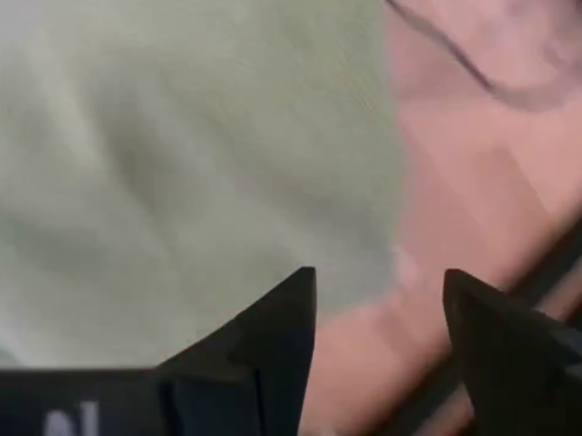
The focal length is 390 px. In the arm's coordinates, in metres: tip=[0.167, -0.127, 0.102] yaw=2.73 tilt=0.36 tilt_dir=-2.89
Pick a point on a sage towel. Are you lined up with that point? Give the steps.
Sage towel: pixel (171, 159)
Where the gripper would land: (309, 219)
Error right in the image ≈ -0.070 m
Error up in the image ≈ 0.033 m
Image right, in the arm's axes = (cos(yaw), sin(yaw)) = (cos(2.73), sin(2.73)) = (-0.916, 0.400)
Image up, in the arm's axes = (-sin(yaw), cos(yaw)) = (-0.400, -0.916)
Move = error right × image right + error up × image up = -0.070 × (-0.916, 0.400) + 0.033 × (-0.400, -0.916) = (0.051, -0.058) m
New position = tip + move = (0.167, -0.127) + (0.051, -0.058) = (0.218, -0.185) m
Length of the move = √(0.051² + (-0.058)²) = 0.077 m
Lined up (within 0.02 m)? 0.077 ≥ 0.02, so no
